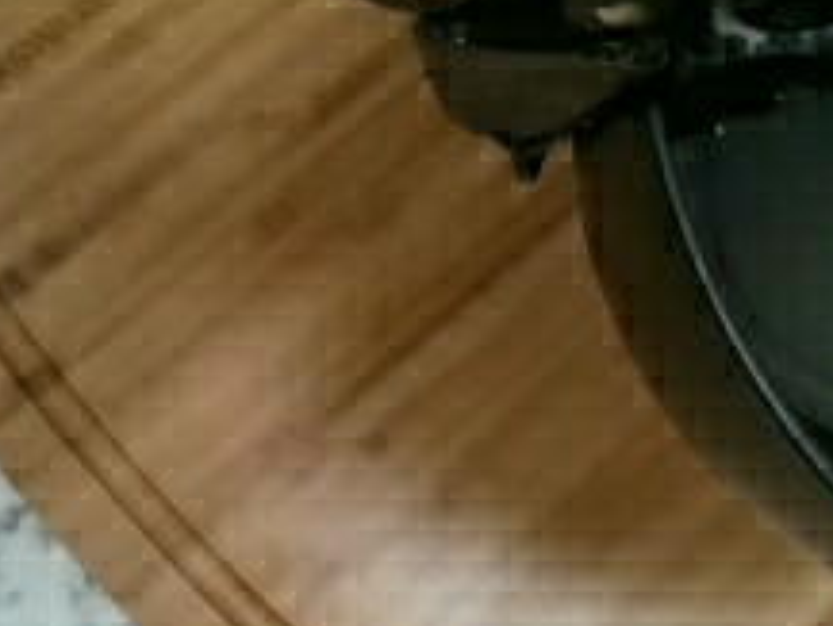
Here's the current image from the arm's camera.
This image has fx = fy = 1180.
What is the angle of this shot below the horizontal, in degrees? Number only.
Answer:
78
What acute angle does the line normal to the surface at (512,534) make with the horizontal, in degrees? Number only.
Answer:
90
